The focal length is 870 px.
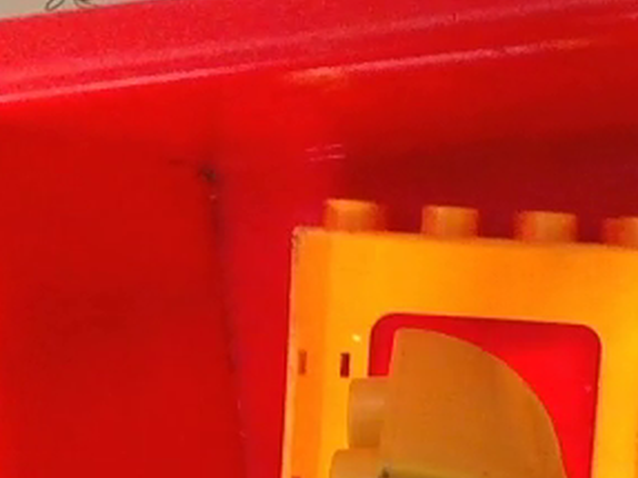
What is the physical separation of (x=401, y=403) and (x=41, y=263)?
6.0 centimetres

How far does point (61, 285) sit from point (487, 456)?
71mm

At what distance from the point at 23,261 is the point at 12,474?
26mm

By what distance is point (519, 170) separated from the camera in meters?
0.163

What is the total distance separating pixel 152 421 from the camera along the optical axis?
5.50 inches

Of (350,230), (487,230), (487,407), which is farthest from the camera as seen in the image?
(487,230)

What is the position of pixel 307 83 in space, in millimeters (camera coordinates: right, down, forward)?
(-1, -18, 101)

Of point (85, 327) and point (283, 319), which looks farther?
point (283, 319)

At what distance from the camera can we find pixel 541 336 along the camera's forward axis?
6.05 inches

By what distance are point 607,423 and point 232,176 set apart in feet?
0.281

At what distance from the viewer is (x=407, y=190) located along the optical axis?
0.168 m

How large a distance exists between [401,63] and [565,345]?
78 mm

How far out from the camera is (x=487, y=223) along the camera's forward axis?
0.541ft

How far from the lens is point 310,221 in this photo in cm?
17.3

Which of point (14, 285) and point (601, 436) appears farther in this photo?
point (601, 436)

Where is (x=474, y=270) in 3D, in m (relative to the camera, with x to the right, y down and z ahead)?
(0.027, 0.005, 0.150)

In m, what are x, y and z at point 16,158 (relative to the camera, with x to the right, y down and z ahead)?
(-0.036, -0.010, 0.112)

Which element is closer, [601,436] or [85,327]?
[85,327]

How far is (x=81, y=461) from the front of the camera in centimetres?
12.1

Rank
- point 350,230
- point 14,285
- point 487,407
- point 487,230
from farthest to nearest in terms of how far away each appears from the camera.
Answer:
point 487,230 > point 350,230 > point 14,285 > point 487,407

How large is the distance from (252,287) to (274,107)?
0.209 feet

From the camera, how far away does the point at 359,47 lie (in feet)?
0.311

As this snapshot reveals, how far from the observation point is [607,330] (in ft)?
0.487
